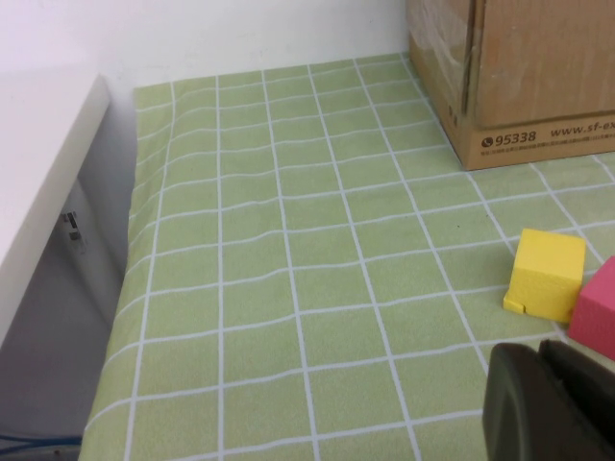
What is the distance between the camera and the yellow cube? 32.7 centimeters
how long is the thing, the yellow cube 5.1 centimeters
